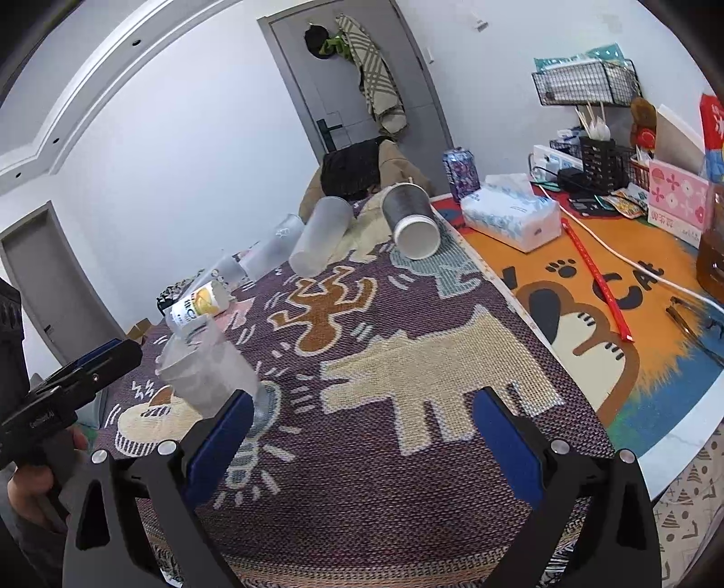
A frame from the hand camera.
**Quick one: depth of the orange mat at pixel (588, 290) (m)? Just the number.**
0.224

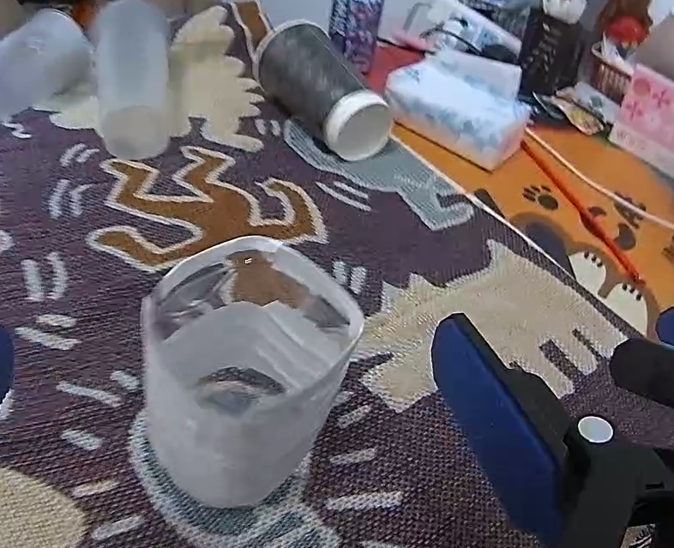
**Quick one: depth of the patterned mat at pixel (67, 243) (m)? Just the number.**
0.303

